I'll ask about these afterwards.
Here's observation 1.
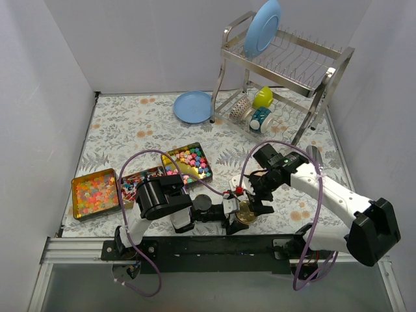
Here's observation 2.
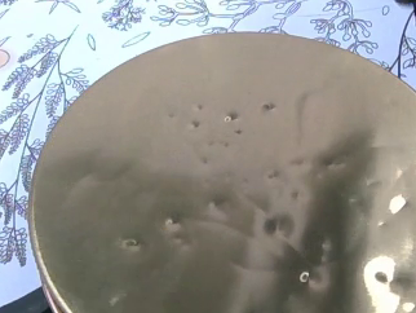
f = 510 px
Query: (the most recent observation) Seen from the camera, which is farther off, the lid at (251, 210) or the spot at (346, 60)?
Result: spot at (346, 60)
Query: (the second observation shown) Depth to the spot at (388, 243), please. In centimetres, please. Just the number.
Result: 8.5
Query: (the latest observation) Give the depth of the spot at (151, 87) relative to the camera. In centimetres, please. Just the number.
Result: 11.0
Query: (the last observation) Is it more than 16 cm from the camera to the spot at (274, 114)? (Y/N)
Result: N
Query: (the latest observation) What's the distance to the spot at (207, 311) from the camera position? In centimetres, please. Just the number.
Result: 8.0
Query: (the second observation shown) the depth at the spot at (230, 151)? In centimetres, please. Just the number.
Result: 9.9
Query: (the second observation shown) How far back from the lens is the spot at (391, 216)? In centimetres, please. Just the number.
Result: 8.9
